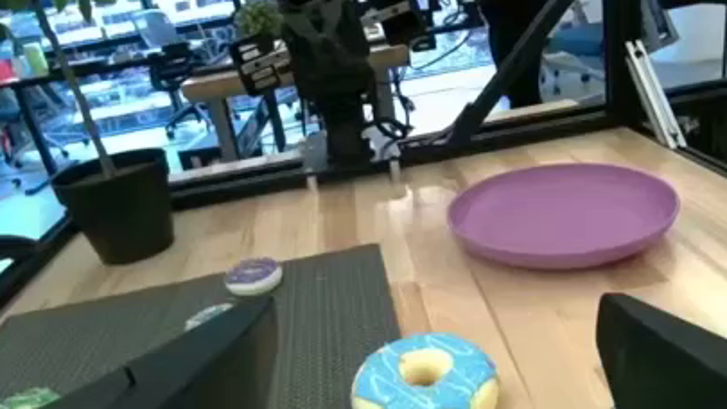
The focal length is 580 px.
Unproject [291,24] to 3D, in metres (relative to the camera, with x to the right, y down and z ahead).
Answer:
(-0.067, -0.170, 0.558)

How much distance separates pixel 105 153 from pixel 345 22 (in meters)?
0.291

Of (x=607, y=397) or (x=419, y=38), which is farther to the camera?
(x=419, y=38)

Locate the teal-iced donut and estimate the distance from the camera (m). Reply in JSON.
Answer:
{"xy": [424, 391], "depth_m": 0.302}

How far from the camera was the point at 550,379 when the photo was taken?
12.98 inches

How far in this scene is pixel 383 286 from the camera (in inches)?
18.45

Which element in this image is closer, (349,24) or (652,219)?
(652,219)

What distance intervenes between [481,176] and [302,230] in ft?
0.697

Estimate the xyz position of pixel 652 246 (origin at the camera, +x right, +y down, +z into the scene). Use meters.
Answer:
(0.229, 0.033, 0.448)

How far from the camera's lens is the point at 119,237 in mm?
605

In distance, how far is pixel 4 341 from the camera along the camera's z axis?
49.7cm

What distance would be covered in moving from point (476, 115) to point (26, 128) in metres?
4.626

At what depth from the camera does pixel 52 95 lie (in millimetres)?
4358

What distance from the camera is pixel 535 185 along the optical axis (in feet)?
1.884

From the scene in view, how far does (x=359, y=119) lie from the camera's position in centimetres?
71.6

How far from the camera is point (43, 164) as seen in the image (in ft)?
14.417

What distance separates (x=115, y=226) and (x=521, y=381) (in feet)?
1.451

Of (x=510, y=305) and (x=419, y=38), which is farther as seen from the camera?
(x=419, y=38)
